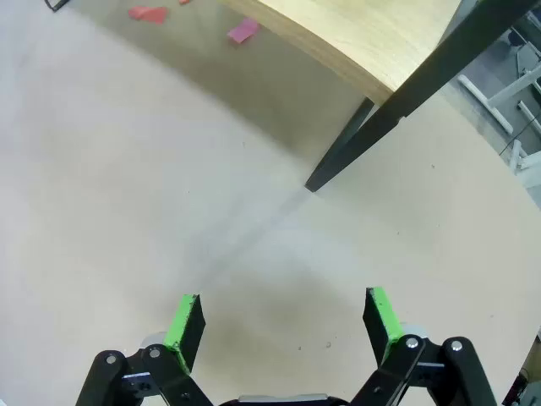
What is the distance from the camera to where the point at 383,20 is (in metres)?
0.114

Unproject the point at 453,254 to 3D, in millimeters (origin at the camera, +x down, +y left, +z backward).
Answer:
(45, -193, -278)

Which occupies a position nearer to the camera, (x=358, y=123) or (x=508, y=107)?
(x=358, y=123)

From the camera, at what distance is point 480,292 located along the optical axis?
27.8cm

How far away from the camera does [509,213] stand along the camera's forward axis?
0.298 m

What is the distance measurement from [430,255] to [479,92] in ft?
5.484

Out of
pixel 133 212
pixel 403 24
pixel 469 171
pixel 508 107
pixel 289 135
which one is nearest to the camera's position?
pixel 403 24

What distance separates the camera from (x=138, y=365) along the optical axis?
0.289ft

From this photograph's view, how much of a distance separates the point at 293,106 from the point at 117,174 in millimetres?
176

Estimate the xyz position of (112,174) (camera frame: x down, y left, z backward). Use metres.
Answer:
(-0.033, 0.143, -0.247)

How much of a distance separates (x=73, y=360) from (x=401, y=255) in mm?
327

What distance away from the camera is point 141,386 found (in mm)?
87

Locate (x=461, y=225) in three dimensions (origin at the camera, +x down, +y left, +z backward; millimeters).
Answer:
(16, -208, -285)

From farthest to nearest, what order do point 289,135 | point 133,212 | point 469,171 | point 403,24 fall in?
point 469,171
point 289,135
point 133,212
point 403,24

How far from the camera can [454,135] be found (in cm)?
30.1

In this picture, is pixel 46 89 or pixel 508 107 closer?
pixel 46 89

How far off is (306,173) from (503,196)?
0.260m

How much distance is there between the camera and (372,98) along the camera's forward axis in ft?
0.399

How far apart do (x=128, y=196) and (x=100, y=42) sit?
18.8 centimetres

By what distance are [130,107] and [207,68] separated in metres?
0.085

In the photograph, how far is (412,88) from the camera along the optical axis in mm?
100

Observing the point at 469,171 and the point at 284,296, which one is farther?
the point at 469,171

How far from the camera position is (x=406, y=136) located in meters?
0.290
